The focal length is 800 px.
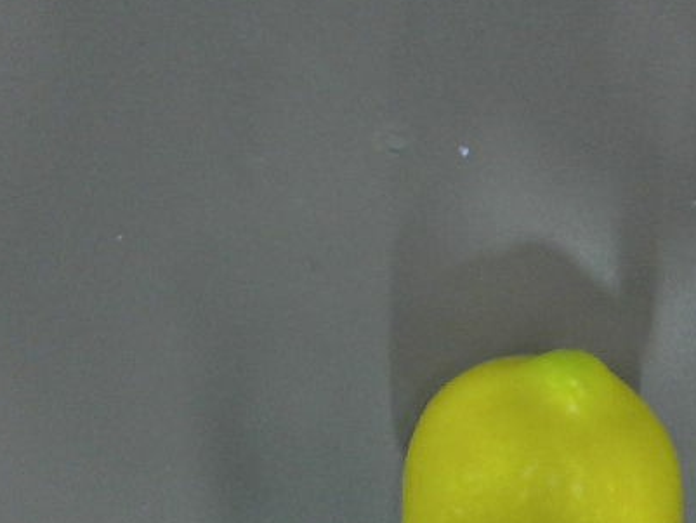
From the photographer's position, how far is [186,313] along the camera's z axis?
0.21 meters

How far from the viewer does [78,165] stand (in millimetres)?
202

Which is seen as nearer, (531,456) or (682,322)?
(531,456)

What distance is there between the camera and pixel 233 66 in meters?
0.19

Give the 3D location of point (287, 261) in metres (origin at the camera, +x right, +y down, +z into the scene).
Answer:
(-0.015, 0.000, 0.203)

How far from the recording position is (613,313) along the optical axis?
0.19m

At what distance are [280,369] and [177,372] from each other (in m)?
0.03

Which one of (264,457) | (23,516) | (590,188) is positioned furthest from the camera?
(23,516)

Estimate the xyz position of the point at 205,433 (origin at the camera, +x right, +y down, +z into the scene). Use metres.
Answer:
(-0.038, 0.047, 0.226)

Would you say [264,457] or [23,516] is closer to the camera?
[264,457]

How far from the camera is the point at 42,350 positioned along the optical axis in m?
0.22

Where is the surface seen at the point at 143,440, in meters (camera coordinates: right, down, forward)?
(-0.056, 0.049, 0.230)

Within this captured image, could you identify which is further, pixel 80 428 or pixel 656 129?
pixel 80 428

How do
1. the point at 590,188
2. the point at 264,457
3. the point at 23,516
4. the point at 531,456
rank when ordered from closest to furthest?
the point at 531,456 → the point at 590,188 → the point at 264,457 → the point at 23,516

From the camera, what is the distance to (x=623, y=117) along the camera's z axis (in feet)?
0.58

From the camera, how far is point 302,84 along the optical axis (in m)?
0.18

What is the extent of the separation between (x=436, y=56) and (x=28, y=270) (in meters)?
0.12

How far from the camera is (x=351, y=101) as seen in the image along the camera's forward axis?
0.606 ft

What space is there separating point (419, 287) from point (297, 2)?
7.3 cm

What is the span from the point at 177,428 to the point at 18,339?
48mm

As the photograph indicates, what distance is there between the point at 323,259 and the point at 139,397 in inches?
2.60

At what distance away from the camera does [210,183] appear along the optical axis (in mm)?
198

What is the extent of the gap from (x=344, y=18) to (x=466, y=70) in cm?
2.9
